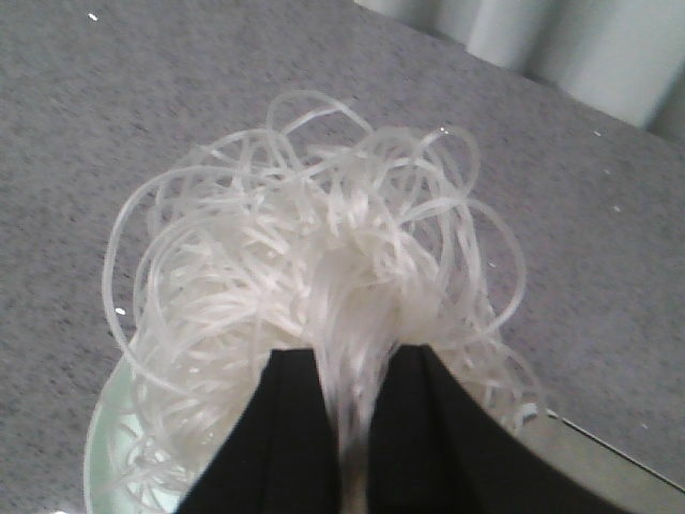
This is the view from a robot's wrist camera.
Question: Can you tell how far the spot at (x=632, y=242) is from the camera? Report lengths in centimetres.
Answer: 41.0

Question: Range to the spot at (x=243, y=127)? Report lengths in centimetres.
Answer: 45.3

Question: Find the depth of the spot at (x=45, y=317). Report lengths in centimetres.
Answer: 35.4

